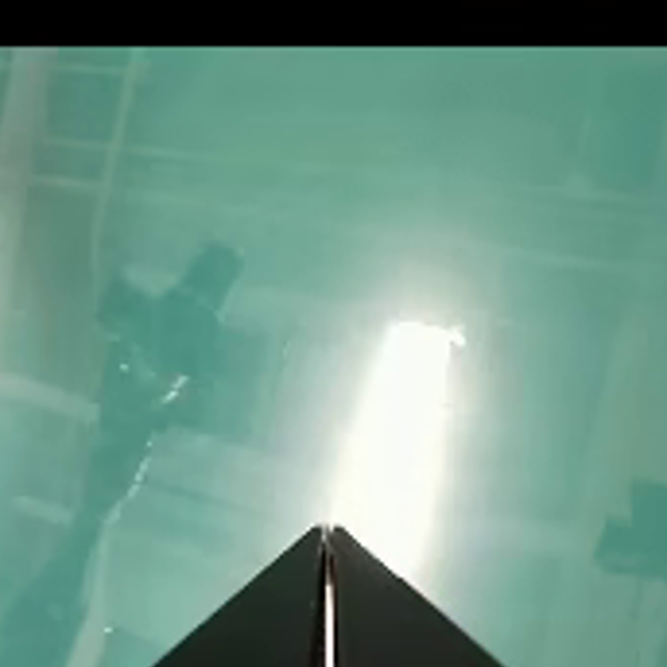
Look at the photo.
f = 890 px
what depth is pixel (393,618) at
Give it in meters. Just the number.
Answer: 0.121
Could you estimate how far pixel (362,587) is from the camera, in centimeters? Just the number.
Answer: 13.3
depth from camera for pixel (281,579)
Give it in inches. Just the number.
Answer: 5.4
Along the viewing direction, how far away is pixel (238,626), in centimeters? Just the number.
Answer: 11.9
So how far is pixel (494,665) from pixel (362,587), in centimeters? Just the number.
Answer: 2.9
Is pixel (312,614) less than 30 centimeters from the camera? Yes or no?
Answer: yes
